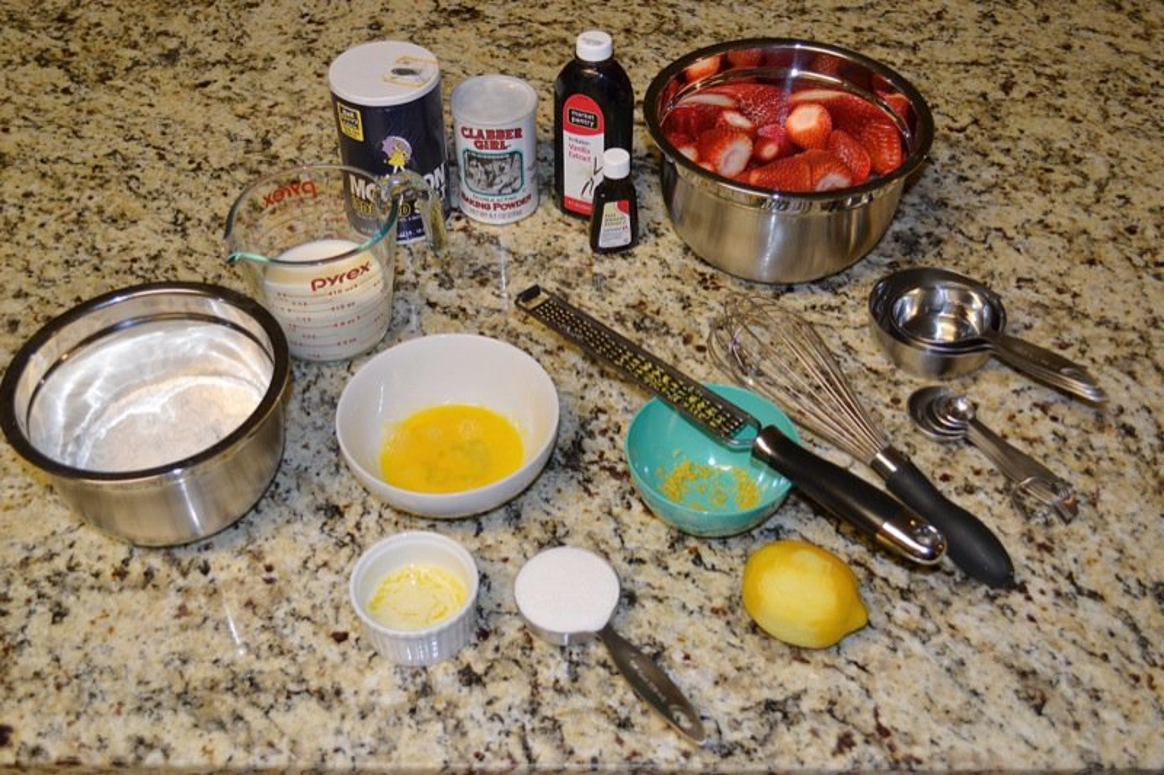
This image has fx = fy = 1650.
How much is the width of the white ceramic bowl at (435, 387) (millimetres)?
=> The white ceramic bowl at (435, 387): about 145 millimetres.
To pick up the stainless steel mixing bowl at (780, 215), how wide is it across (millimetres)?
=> That'd be about 194 millimetres.
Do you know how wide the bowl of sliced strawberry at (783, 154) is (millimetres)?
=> 194 millimetres
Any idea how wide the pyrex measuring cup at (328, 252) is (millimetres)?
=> 120 millimetres or so.
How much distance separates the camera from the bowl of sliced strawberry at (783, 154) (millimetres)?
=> The bowl of sliced strawberry at (783, 154) sits about 1200 millimetres away.
